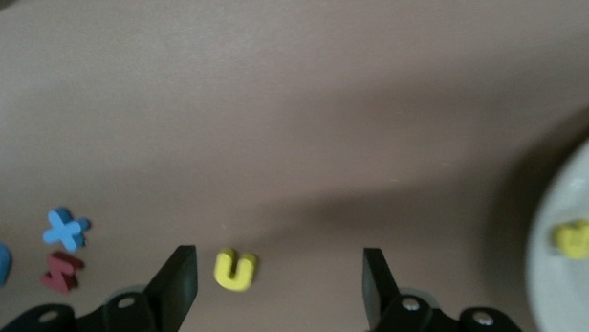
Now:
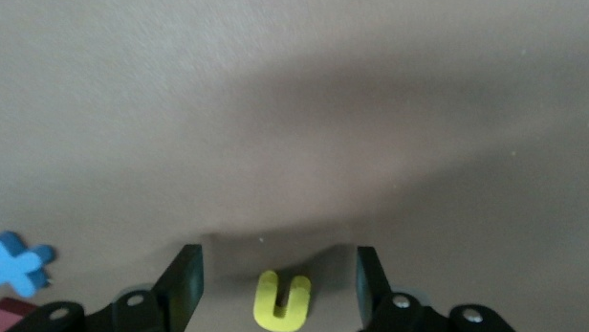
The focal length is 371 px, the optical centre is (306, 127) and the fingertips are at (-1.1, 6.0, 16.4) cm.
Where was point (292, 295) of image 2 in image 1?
[241, 264]
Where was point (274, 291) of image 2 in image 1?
[229, 261]
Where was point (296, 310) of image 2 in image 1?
[243, 275]
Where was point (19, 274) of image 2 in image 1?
[67, 235]
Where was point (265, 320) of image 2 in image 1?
[222, 280]
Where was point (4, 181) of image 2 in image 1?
[61, 174]
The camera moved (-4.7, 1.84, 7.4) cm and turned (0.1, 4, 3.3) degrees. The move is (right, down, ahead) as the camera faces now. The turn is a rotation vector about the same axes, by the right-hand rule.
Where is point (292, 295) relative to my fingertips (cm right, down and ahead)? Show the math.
Same point in image 1: (241, 264)
Lens distortion: small
Without the rotation = (241, 264) rotated by (-0.1, -4, -3.3) degrees = (222, 271)
Shift in x = 222 - 292 = -70 px
Pixels from centre = 222 - 306 = -84 px
Depth = (focal length * move right - pixels from centre * move ahead) / shift = (371 * (-4.7) - (-84) * 7.4) / (-70) = (-1743.7 - (-621.6)) / (-70) = -1122.1 / (-70) = 16.0 cm
Right of the camera = (x - centre x) * depth / focal length = (292 - 306) * 16.0 / 371 = -0.6 cm
Down from the camera = (y - centre y) * depth / focal length = (295 - 127) * 16.0 / 371 = 7.2 cm
From the fingertips = (right, down, depth) - fingertips = (-0.6, 7.2, 16.0) - (-1.1, 6.0, 16.4) = (0.5, 1.2, -0.4) cm
Between the fingers? maybe
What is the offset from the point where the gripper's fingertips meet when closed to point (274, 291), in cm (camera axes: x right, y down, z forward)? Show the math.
Same point in image 1: (229, 261)
Lens distortion: small
Without the rotation = (229, 261) rotated by (-0.1, -4, -3.3) degrees = (210, 269)
Shift in x = 210 - 274 = -64 px
Pixels from centre = 210 - 306 = -96 px
Depth = (focal length * move right - pixels from centre * move ahead) / shift = (371 * (-4.7) - (-96) * 7.4) / (-64) = (-1743.7 - (-710.4)) / (-64) = -1033.3 / (-64) = 16.1 cm
Right of the camera = (x - centre x) * depth / focal length = (274 - 306) * 16.1 / 371 = -1.4 cm
Down from the camera = (y - centre y) * depth / focal length = (291 - 127) * 16.1 / 371 = 7.1 cm
From the fingertips = (right, down, depth) - fingertips = (-1.4, 7.1, 16.1) - (-1.1, 6.0, 16.4) = (-0.3, 1.1, -0.3) cm
Between the fingers? maybe
